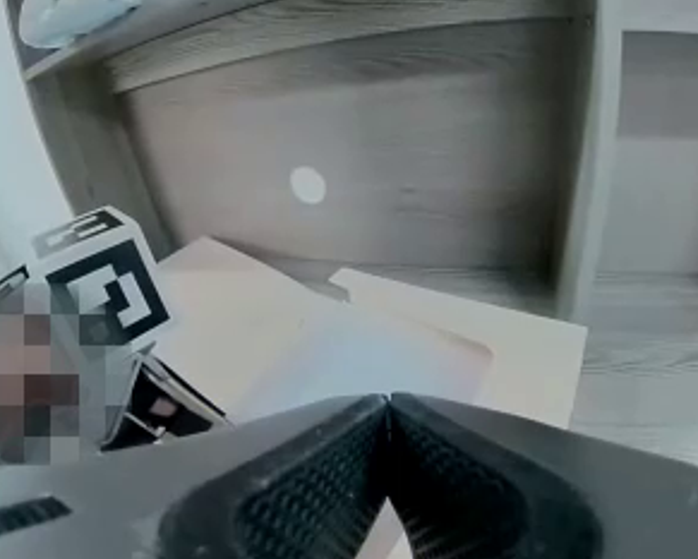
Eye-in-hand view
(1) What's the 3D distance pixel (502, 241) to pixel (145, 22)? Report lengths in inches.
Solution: 17 inches
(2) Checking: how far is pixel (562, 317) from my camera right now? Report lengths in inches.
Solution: 12 inches
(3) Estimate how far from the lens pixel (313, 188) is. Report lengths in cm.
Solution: 45 centimetres
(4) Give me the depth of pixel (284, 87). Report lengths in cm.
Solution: 37 centimetres
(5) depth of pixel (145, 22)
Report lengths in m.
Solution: 0.26 metres
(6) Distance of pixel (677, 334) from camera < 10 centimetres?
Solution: No
